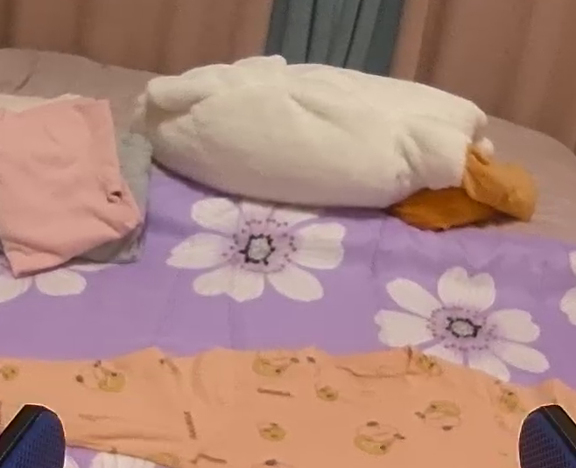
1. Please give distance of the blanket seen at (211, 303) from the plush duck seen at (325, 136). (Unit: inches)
Roughly 10.9 inches.
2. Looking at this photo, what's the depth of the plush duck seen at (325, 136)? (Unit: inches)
Roughly 29.2 inches.
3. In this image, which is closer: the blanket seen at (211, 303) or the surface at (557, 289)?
The blanket seen at (211, 303).
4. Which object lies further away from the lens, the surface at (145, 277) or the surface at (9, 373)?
The surface at (145, 277).
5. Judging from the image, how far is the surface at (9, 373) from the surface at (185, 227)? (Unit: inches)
Roughly 14.5 inches.
